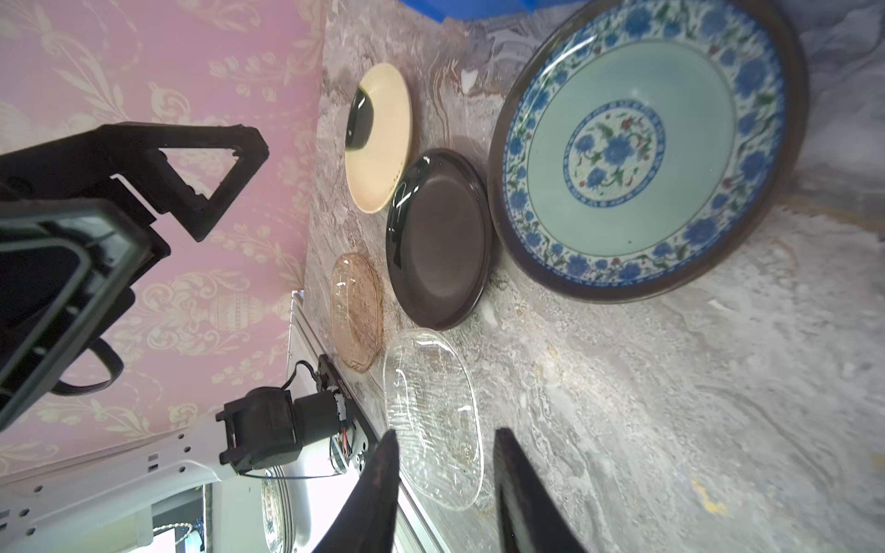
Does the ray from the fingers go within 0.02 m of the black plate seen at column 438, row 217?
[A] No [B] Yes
[B] Yes

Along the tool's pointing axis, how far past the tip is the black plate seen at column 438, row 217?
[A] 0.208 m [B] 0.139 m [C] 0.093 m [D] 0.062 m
[A] 0.208 m

